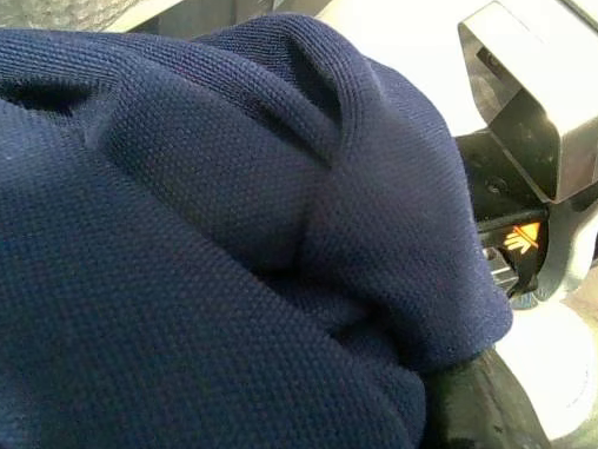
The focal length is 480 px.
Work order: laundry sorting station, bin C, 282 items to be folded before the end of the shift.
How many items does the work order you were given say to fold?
The work order says to fold 282 items.
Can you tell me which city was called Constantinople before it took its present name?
Istanbul was formerly called Constantinople.
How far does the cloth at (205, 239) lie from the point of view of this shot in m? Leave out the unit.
0.060
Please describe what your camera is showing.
A bunched-up piece of dark blue woven fabric fills most of the view, with metal and black machine parts and an orange hand-symbol warning label at the right.
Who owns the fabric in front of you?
I can't tell from the picture who owns the fabric.
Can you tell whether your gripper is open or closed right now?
No, its jaws aren't clearly visible.
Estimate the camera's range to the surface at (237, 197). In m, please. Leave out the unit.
0.061
